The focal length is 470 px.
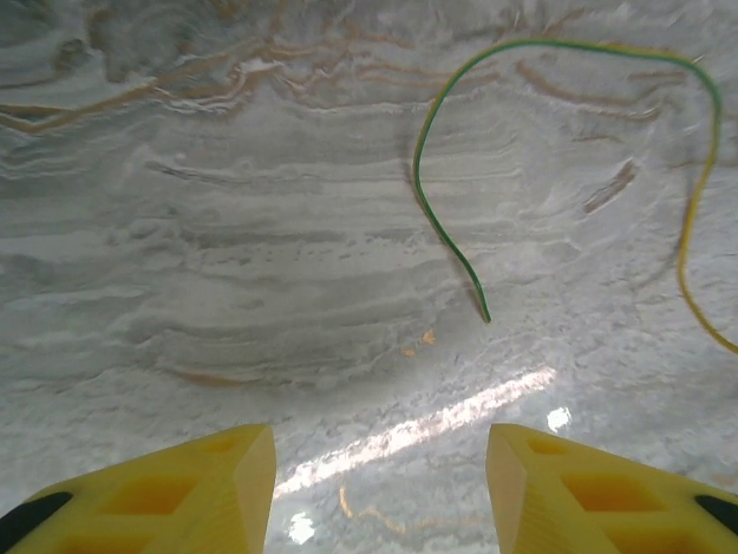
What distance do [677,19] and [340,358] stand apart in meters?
0.15

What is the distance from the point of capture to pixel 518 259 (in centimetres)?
14.4

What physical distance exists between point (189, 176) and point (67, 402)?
6.8 cm

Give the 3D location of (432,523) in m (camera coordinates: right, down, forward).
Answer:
(0.020, 0.077, 0.144)

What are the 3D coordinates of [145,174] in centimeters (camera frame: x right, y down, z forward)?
(-5.9, -2.7, 12.2)

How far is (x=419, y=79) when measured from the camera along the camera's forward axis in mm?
134

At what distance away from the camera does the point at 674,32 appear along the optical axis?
149 millimetres

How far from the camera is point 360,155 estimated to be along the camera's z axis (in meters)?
0.13

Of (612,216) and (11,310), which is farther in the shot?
(612,216)

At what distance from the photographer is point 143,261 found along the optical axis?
0.12 meters

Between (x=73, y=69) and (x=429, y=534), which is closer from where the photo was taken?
(x=73, y=69)

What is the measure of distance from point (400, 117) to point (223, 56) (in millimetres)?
51

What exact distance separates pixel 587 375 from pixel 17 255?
0.554 feet

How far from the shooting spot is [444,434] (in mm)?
143

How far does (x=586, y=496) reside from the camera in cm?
7.0

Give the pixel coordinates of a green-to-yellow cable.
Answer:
[439,229]

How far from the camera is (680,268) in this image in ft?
0.51
